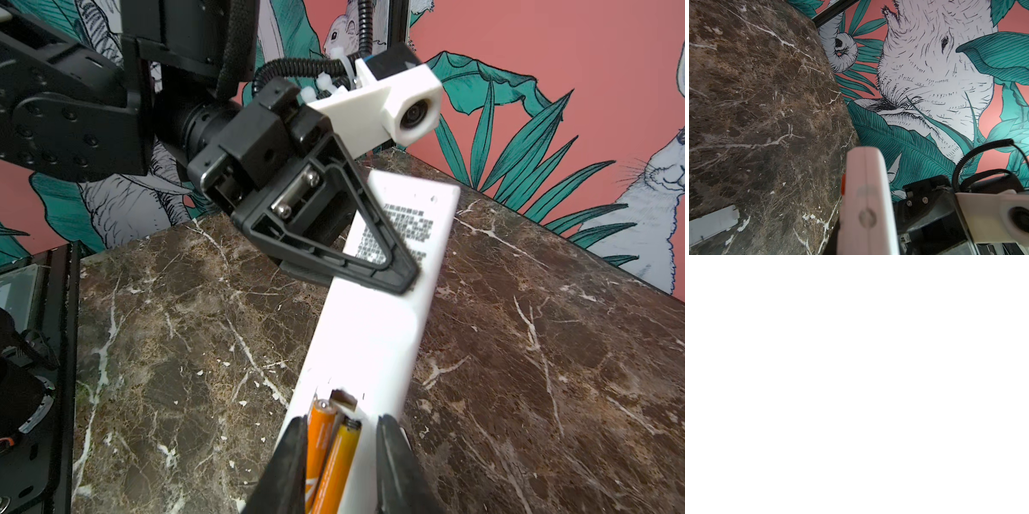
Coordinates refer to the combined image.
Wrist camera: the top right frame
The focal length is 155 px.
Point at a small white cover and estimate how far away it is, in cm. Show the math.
Position in the image: (703, 229)
Endpoints: (700, 217), (708, 238)
Apparent size = √((708 − 700)² + (238 − 217)²) = 22 px
Physical size ≈ 2.6 cm
Distance from the camera = focal length × physical size ÷ apparent size = 155 × 2.6 ÷ 22 = 18.3 cm
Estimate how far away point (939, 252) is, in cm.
14.2
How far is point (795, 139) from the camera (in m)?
0.36
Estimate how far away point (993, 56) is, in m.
0.60
